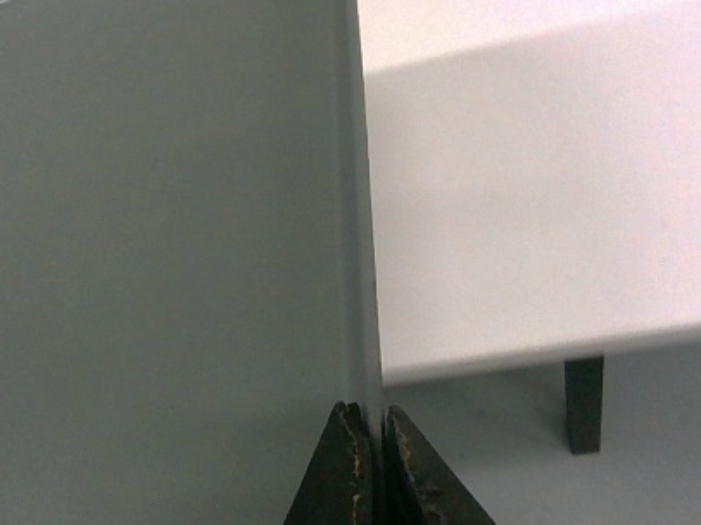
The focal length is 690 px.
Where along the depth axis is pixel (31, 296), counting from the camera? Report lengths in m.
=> About 0.146 m
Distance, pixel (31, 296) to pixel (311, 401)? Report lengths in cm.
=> About 7.2 cm
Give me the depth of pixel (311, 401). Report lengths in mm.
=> About 115 mm
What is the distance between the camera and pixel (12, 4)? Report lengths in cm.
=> About 20.1 cm
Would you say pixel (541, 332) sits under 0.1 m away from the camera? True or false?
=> False
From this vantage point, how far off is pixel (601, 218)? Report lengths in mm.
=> About 270 mm
